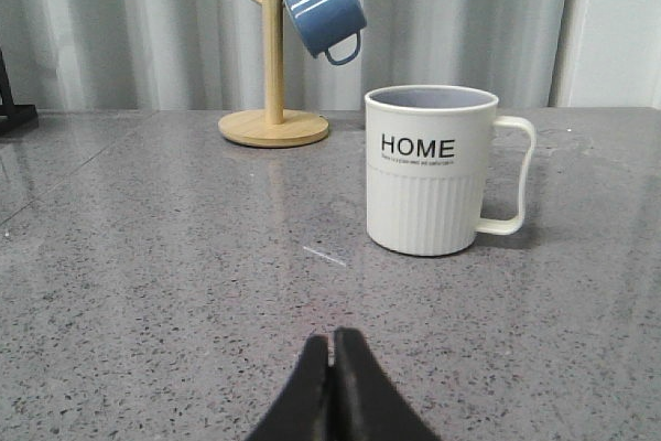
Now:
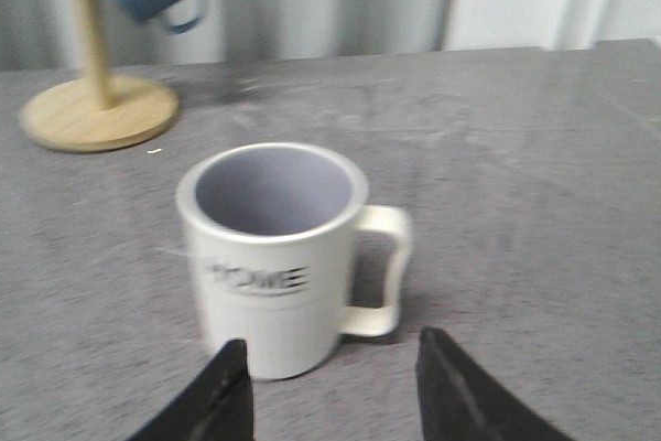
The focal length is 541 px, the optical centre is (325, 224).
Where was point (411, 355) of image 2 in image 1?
[538, 255]
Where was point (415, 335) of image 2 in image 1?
[540, 246]
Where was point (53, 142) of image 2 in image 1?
[239, 138]
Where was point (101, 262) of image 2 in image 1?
[281, 197]
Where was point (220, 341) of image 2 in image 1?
[382, 218]
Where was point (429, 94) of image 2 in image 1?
[544, 128]
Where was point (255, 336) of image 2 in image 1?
[412, 206]
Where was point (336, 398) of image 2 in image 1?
[473, 270]
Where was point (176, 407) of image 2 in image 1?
on the gripper
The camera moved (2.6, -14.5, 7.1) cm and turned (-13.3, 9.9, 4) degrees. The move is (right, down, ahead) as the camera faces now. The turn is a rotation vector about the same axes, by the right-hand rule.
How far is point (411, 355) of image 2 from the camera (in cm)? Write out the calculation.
In image 1: (538, 255)
Lens distortion: small
Corrected for the turn = (538, 255) rotated by (13.3, -9.9, -4) degrees = (435, 118)
Parallax in y = 118 - 355 = -237 px
Pixels from centre = 118 - 224 = -106 px
Depth = (focal length * move down - pixels from centre * move ahead) / parallax = (541 * (-14.5) - (-106) * 7.1) / (-237) = (-7844.5 - (-752.6)) / (-237) = -7091.9 / (-237) = 29.9 cm
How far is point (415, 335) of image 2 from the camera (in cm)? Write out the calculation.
In image 1: (540, 246)
Lens distortion: small
Corrected for the turn = (540, 246) rotated by (13.3, -9.9, -4) degrees = (437, 110)
Parallax in y = 110 - 335 = -225 px
Pixels from centre = 110 - 224 = -114 px
Depth = (focal length * move down - pixels from centre * move ahead) / parallax = (541 * (-14.5) - (-114) * 7.1) / (-225) = (-7844.5 - (-809.4)) / (-225) = -7035.1 / (-225) = 31.3 cm
